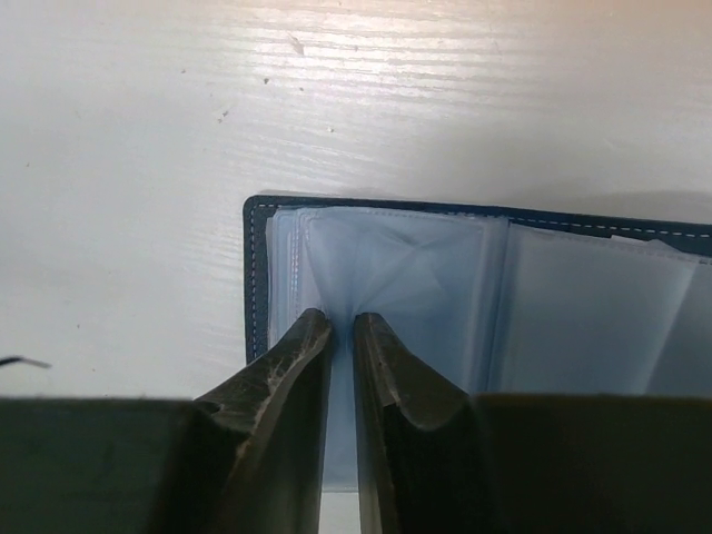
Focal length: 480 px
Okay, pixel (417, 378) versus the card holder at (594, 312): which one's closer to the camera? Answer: Pixel (417, 378).
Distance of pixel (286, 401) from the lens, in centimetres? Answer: 7.7 cm.
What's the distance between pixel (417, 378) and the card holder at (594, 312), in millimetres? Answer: 85 mm.
